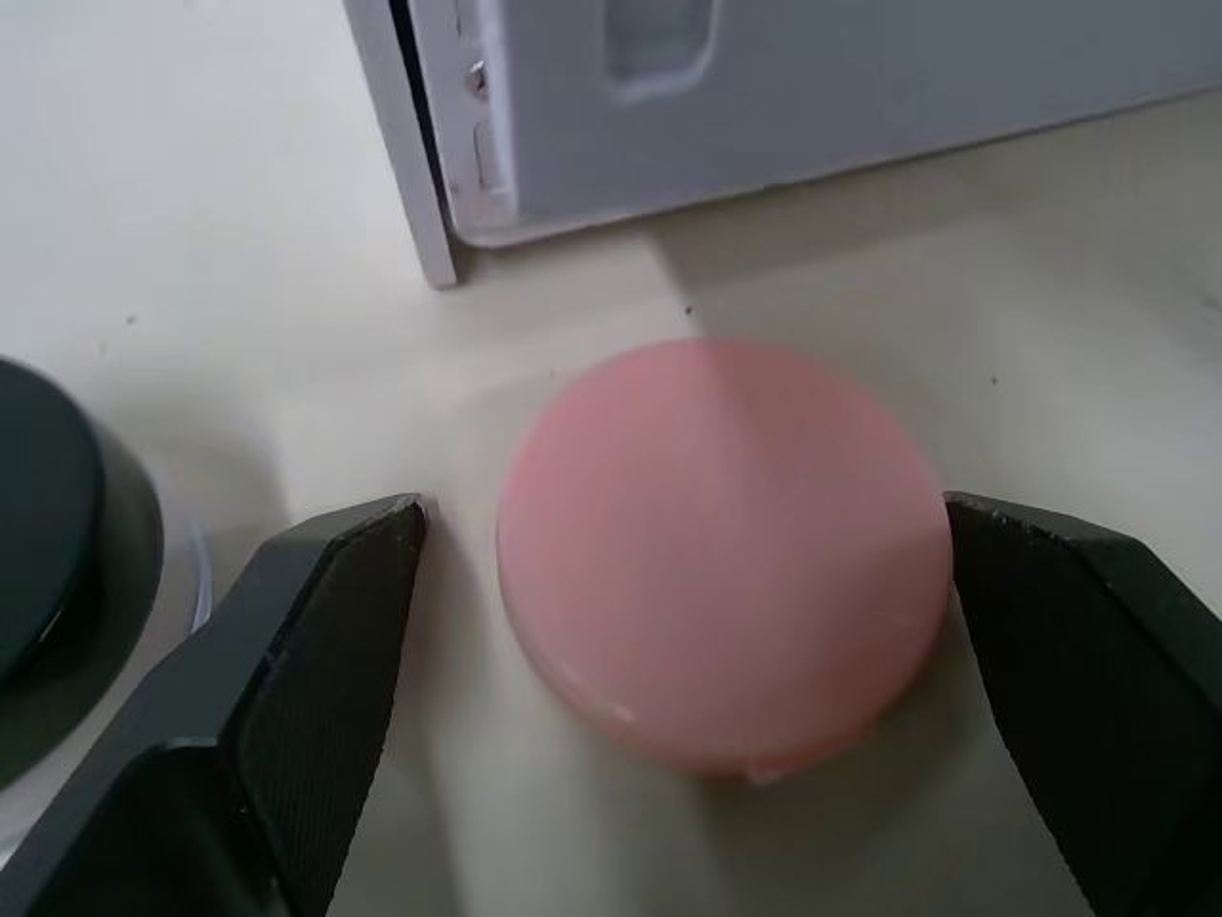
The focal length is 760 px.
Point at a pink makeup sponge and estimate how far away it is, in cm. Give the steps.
Location: (722, 533)
Endpoints: (519, 452), (927, 657)
Span in the image = sqrt((927 - 519)**2 + (657 - 452)**2) = 457 px
Physical span ~ 5.0 cm
Depth = focal length * physical span / span in the image = 760 * 5.0 / 457 = 8.3 cm
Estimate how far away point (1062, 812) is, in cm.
7.2
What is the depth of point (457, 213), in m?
0.111
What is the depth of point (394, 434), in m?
0.111
